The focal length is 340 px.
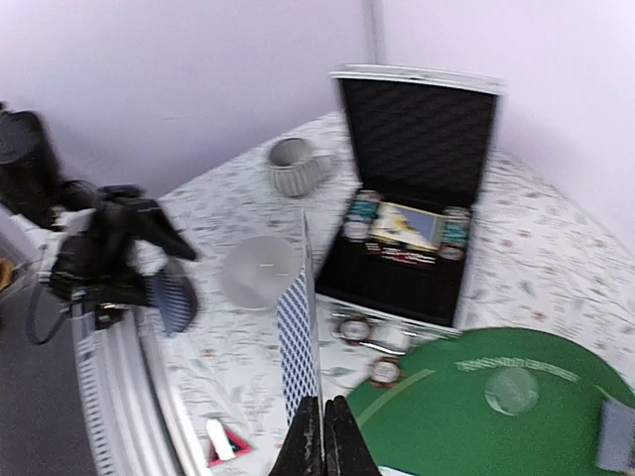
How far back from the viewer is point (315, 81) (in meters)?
0.755

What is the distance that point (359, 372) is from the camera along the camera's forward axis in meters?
0.392

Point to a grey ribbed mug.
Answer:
(293, 164)

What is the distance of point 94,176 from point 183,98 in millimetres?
258

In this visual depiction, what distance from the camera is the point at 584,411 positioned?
289 millimetres

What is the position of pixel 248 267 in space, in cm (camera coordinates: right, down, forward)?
(-10.1, 4.4, 47.7)

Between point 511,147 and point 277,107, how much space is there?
52.3 cm

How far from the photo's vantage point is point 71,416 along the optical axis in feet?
1.275

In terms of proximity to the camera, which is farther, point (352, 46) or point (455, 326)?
point (352, 46)

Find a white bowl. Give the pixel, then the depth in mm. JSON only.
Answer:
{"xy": [260, 270], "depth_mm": 484}

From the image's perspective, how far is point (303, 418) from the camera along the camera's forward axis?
77 millimetres

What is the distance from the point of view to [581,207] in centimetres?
47.2

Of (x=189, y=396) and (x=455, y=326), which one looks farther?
(x=189, y=396)

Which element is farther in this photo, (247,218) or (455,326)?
(247,218)

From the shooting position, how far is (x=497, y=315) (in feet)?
1.312

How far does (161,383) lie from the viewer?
1.370 ft

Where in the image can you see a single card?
[303,327]

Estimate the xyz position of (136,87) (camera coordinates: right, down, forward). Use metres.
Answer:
(-0.362, -0.295, 0.560)

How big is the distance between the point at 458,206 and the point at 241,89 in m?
0.514

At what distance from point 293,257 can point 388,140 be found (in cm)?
20.7
